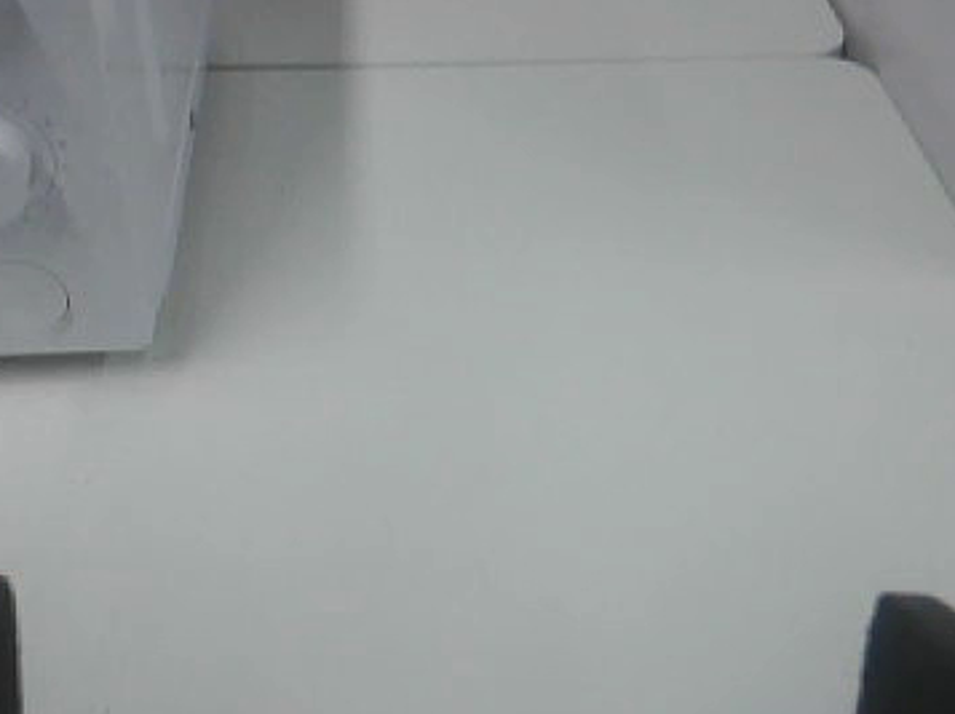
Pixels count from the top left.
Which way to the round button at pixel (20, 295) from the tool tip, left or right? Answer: Left.
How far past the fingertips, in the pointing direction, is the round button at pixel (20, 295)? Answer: 0.38 meters.
